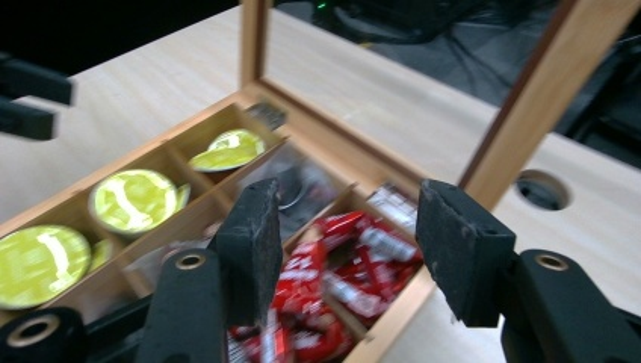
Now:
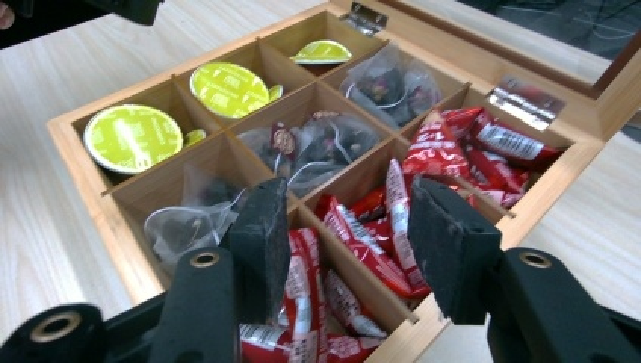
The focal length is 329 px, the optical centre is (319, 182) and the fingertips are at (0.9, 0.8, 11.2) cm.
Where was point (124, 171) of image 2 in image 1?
[19, 306]
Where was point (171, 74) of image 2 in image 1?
[75, 191]
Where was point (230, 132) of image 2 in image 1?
[123, 259]
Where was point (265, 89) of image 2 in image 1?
[172, 193]
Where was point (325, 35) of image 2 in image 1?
[237, 123]
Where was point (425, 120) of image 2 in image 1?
[304, 236]
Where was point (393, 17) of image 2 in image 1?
[293, 112]
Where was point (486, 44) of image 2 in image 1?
[368, 147]
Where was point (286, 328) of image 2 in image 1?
out of view
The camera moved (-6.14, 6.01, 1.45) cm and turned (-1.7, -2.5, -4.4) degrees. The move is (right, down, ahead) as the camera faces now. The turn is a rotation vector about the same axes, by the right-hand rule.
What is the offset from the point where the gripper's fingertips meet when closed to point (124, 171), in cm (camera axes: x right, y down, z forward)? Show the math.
In image 1: (19, 306)
Lens distortion: small
Corrected for the turn = (19, 306) rotated by (1.7, 2.5, 4.4) degrees = (39, 269)
Disparity in y = 269 - 171 = 98 px
Pixels from centre = 269 - 182 = 87 px
Depth = (focal length · move down - pixels from centre · move ahead) / disparity = (329 · 6.01 - 87 · 1.45) / 98 = (1977.29 - 126.15) / 98 = 1851.14 / 98 = 18.9 cm
Right of the camera = (x - centre x) · depth / focal length = (124 - 319) · 18.9 / 329 = -11.2 cm
Down from the camera = (y - centre y) · depth / focal length = (171 - 182) · 18.9 / 329 = -0.6 cm
From the fingertips = (right, down, depth) - fingertips = (-11.2, -0.6, 18.9) - (0.9, 0.8, 11.2) = (-12.1, -1.4, 7.7) cm
Would the fingertips close on that exact spot? no
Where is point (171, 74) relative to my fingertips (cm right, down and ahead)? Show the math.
In image 1: (75, 191)
Lens distortion: small
Corrected for the turn = (75, 191) rotated by (1.7, 2.5, 4.4) degrees = (97, 163)
Disparity in y = 163 - 74 = 89 px
Pixels from centre = 163 - 182 = -19 px
Depth = (focal length · move down - pixels from centre · move ahead) / disparity = (329 · 6.01 - (-19) · 1.45) / 89 = (1977.29 - (-27.55)) / 89 = 2004.84 / 89 = 22.5 cm
Right of the camera = (x - centre x) · depth / focal length = (171 - 319) · 22.5 / 329 = -10.1 cm
Down from the camera = (y - centre y) · depth / focal length = (74 - 182) · 22.5 / 329 = -7.4 cm
From the fingertips = (right, down, depth) - fingertips = (-10.1, -7.4, 22.5) - (0.9, 0.8, 11.2) = (-11.0, -8.2, 11.3) cm
Would the fingertips close on that exact spot? no
